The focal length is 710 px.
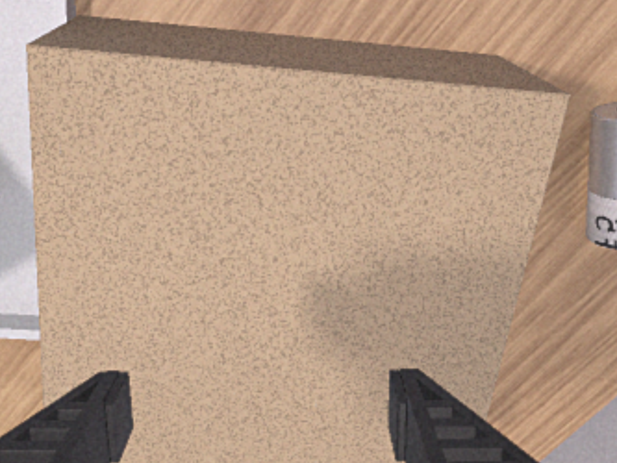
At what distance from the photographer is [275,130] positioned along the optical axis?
0.799 feet

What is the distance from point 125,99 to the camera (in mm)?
235

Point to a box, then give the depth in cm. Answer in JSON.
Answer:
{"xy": [277, 232], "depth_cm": 25.9}

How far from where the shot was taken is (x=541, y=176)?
10.16 inches

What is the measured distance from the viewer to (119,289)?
0.863 ft

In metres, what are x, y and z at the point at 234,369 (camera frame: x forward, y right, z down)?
(0.281, -0.029, 0.055)

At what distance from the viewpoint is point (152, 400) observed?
284mm

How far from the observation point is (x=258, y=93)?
238 mm

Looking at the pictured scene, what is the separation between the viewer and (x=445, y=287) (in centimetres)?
27.3

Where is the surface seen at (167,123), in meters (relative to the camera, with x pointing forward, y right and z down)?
(0.240, -0.048, -0.037)

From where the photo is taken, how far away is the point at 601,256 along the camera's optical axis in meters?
0.365
